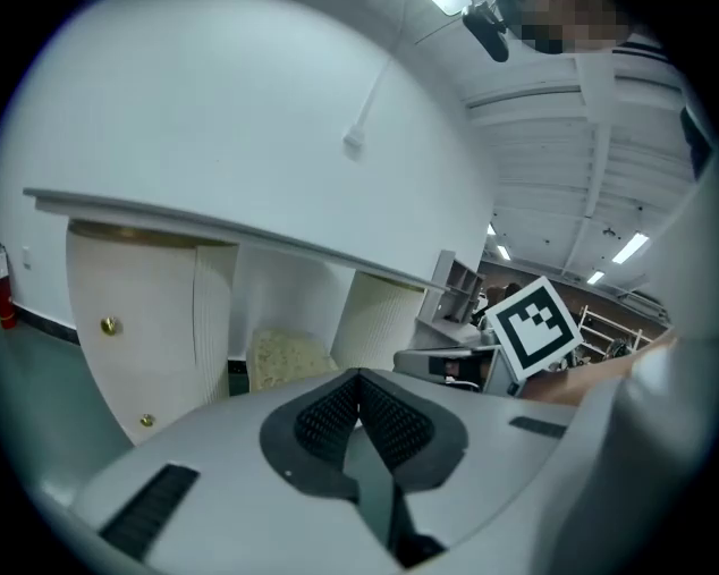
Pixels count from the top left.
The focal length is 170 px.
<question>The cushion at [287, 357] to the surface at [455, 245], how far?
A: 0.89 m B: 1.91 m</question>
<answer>B: 1.91 m</answer>
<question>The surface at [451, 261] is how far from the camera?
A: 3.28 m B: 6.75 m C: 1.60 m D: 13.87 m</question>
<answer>C: 1.60 m</answer>
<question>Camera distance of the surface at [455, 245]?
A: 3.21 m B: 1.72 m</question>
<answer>B: 1.72 m</answer>
